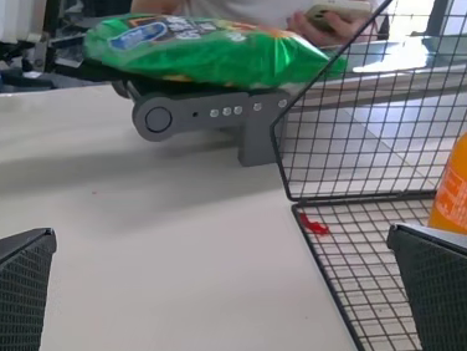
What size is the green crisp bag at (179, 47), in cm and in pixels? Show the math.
Real size ≈ 21.1 cm
Edge pixels: (86, 37), (325, 64)
Apparent size = √((325 - 86)² + (64 - 37)²) = 241 px
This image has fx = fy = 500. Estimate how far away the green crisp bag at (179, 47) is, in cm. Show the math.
Distance from the camera = focal length × real size / apparent size = 500 × 21.1 / 241 = 43.8 cm
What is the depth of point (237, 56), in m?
0.413
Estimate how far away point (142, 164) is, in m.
0.465
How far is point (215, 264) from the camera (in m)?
0.340
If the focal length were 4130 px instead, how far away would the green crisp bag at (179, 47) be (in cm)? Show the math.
Distance from the camera = focal length × real size / apparent size = 4130 × 21.1 / 241 = 361.6 cm
